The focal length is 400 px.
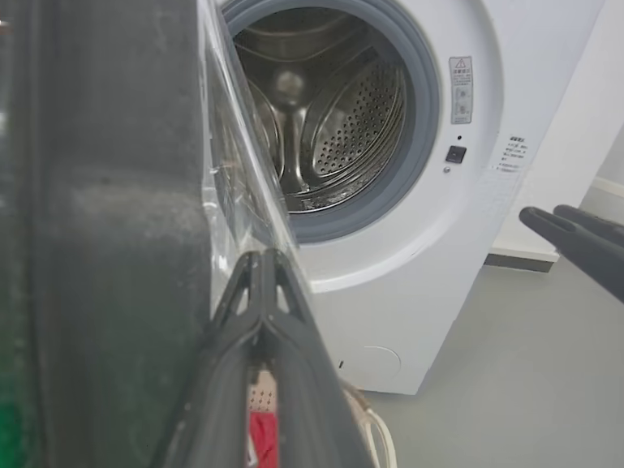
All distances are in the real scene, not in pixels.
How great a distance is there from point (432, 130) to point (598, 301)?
1110 millimetres

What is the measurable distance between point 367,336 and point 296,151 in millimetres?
463

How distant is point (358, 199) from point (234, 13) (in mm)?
298

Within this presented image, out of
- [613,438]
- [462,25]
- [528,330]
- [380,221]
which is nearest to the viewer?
[462,25]

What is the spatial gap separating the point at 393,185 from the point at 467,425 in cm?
51.3

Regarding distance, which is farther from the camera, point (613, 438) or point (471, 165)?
point (613, 438)

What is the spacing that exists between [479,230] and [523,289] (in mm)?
809

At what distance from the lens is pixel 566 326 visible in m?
1.141

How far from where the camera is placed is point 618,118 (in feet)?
3.841

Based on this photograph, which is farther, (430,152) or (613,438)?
(613,438)

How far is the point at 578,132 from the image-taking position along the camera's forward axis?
1.184 metres

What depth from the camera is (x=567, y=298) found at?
1.276m

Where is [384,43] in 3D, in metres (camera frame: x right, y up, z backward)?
(0.086, 0.230, -0.490)

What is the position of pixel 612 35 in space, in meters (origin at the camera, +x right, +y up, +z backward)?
(0.768, 0.510, -1.062)

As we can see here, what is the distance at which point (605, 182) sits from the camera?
178.9cm

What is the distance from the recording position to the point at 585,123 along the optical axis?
117.2cm

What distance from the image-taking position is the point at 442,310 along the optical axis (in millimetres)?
665

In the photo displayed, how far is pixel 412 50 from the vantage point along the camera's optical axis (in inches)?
19.07

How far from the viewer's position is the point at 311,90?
2.856ft

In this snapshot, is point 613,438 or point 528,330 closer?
point 613,438

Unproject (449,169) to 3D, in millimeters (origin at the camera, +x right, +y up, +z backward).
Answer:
(187, 87, -565)

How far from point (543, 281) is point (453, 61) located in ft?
3.571

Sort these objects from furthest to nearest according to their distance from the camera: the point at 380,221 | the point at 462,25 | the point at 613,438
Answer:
the point at 613,438
the point at 380,221
the point at 462,25
